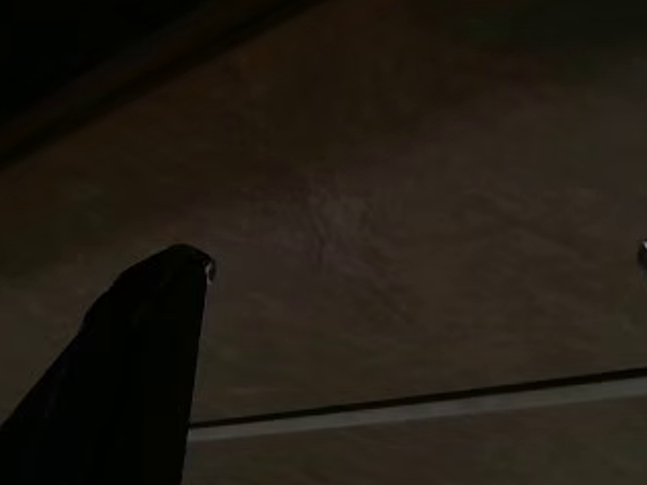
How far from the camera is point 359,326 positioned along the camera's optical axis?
0.279m

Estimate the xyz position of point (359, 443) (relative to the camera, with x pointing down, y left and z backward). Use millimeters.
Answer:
(87, -16, -376)

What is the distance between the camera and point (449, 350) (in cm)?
28.0

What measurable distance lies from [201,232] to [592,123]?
121 mm

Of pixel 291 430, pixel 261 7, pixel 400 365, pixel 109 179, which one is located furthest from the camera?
pixel 291 430

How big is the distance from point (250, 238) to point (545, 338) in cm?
9.7

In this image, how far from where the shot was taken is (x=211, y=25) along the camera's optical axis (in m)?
0.169

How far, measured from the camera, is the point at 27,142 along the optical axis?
0.223m

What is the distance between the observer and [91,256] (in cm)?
27.2

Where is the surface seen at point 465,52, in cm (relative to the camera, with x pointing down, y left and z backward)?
(-3.7, -2.8, -15.9)

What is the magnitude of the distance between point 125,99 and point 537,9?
0.330 ft

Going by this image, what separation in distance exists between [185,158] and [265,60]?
1.93 inches

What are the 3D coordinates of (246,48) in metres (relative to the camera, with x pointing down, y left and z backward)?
(-0.041, 0.016, -0.173)

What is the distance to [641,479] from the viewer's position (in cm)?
34.9

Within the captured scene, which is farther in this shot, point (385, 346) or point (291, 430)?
point (291, 430)

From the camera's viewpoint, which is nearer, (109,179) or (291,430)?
(109,179)

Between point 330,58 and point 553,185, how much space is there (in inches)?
2.43

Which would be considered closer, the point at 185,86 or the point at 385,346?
the point at 185,86

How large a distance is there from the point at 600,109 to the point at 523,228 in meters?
0.051

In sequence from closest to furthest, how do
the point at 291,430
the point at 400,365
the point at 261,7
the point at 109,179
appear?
the point at 261,7, the point at 109,179, the point at 400,365, the point at 291,430

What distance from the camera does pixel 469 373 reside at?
29.3 centimetres

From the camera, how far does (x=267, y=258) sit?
0.251 metres

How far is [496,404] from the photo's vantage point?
0.310 meters
